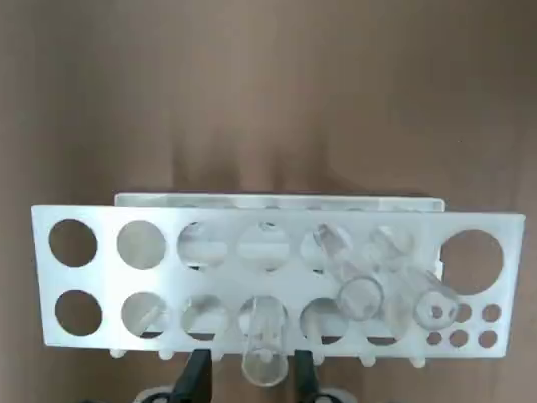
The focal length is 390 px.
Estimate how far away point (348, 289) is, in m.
0.136
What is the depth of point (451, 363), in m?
0.289
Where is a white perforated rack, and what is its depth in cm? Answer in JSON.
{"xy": [173, 273], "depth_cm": 18.0}
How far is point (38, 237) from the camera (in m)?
0.180
